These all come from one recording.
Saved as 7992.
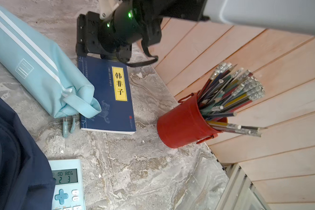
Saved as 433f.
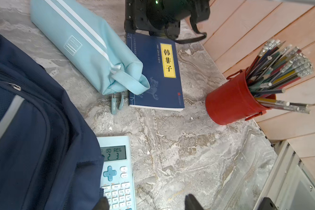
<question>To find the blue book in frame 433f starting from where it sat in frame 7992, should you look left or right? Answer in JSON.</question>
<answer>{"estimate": "right"}</answer>
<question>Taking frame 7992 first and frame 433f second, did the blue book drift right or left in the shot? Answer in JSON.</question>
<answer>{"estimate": "right"}</answer>
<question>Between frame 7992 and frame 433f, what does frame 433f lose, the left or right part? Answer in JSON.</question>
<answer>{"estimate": "right"}</answer>
